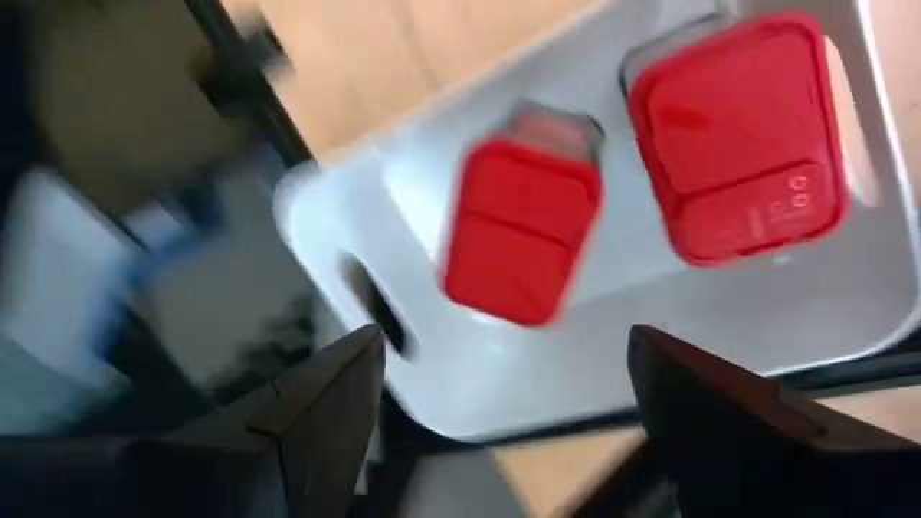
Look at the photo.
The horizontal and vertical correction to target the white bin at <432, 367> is 3 centimeters to the left and 8 centimeters down.
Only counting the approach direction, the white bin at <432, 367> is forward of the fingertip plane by 10 centimeters.
